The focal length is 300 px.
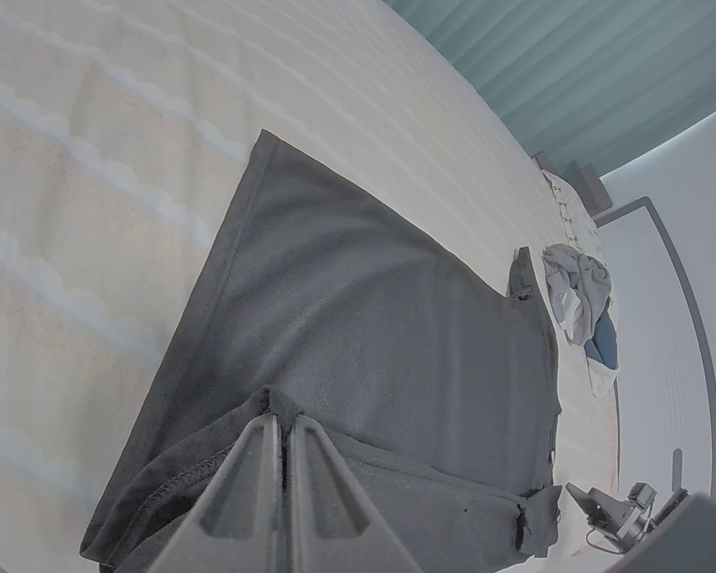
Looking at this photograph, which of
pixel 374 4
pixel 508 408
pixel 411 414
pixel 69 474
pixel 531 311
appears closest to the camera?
pixel 69 474

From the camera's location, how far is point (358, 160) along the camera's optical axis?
0.998 feet

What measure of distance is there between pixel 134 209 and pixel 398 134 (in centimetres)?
35.6

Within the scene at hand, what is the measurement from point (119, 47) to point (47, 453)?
29.5 centimetres

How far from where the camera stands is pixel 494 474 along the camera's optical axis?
1.002ft

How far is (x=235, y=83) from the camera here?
0.22 metres

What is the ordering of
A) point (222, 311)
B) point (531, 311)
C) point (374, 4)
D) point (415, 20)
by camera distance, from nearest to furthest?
point (222, 311) → point (531, 311) → point (374, 4) → point (415, 20)

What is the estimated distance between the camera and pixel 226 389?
5.69 inches

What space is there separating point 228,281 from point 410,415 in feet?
0.56

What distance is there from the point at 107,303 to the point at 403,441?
222 millimetres

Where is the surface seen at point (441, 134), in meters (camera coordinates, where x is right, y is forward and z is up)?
(0.162, 0.512, 0.270)

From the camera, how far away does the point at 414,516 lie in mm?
203

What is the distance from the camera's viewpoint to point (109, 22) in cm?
14.6

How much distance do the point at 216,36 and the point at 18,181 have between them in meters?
0.25

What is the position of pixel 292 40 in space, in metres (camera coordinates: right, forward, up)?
(-0.068, 0.314, 0.323)

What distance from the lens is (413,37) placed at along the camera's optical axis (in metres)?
0.80

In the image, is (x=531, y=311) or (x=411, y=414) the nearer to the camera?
(x=411, y=414)

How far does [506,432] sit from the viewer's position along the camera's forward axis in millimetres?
341

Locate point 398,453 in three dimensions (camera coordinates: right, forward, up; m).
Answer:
(0.035, 0.215, -0.124)

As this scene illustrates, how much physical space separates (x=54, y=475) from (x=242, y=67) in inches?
13.60

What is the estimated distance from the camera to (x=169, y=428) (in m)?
0.12

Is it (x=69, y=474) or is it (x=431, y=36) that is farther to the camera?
(x=431, y=36)

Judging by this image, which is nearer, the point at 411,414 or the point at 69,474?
the point at 69,474
